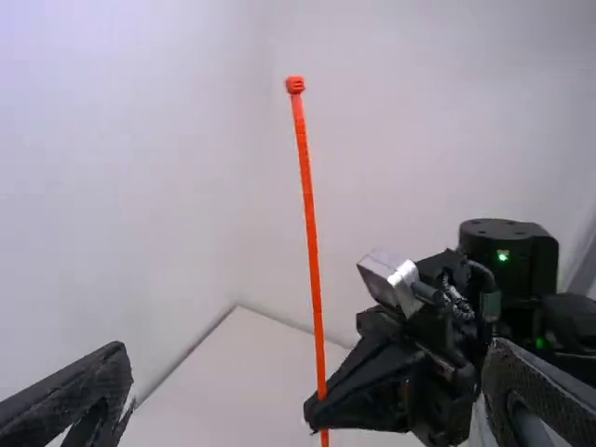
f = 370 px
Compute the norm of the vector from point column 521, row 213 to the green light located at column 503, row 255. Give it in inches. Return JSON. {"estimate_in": 25.0}
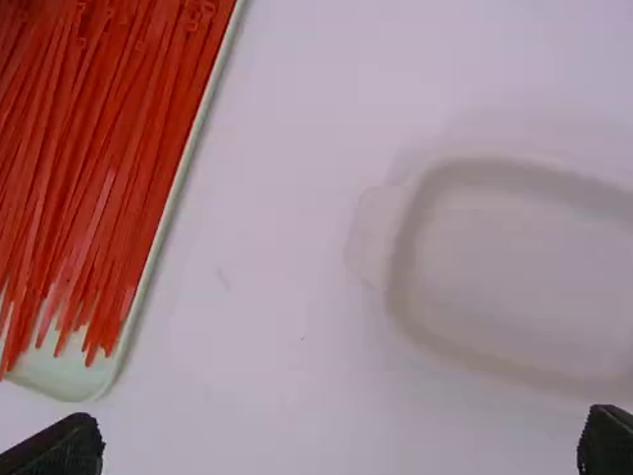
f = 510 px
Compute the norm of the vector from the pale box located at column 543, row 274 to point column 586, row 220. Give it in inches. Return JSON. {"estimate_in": 1.8}
